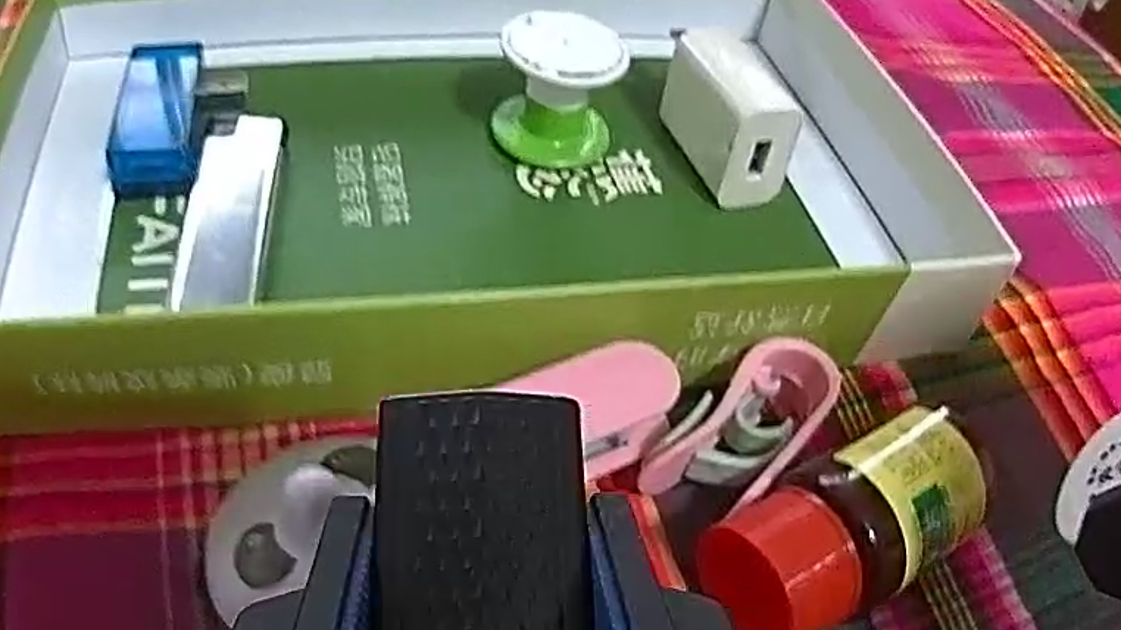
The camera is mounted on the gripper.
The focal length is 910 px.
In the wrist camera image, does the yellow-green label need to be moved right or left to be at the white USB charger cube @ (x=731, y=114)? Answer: left
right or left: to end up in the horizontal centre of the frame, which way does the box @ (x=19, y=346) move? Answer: right
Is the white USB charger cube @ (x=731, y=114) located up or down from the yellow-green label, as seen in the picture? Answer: up
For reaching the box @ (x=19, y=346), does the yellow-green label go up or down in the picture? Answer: up
